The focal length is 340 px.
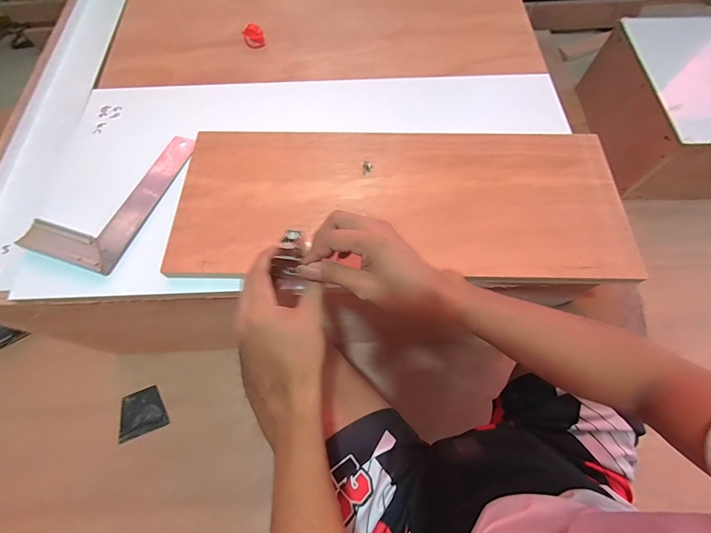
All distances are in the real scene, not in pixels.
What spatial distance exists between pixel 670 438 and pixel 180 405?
84.1cm

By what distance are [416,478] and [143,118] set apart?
700 mm

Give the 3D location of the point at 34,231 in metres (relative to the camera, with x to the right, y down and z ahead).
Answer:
(-0.440, -0.048, 0.465)

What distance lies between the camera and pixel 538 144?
1.664 feet

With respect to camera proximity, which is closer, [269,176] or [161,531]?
[269,176]

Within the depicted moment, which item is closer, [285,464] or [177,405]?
[285,464]

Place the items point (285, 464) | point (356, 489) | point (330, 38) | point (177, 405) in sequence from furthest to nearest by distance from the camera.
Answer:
point (177, 405) > point (330, 38) > point (356, 489) > point (285, 464)

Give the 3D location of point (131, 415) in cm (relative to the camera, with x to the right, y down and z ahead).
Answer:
(-49.7, 33.0, 75.2)

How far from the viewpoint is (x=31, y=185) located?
522mm

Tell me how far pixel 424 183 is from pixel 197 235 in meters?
0.325

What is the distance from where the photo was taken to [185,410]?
0.770m

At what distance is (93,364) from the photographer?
0.760 m

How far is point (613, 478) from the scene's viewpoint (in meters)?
0.433

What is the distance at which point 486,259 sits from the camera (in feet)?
1.465

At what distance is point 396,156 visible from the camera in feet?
1.666

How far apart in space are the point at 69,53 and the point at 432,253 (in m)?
0.769

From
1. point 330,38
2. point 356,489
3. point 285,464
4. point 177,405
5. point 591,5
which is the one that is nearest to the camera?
point 285,464

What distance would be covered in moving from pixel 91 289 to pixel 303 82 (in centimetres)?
47.0

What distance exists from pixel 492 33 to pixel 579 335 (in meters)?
0.607

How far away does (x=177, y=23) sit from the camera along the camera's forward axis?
685 mm

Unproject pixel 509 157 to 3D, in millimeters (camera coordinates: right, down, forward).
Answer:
(225, -160, 498)

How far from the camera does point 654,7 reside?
1.394 metres
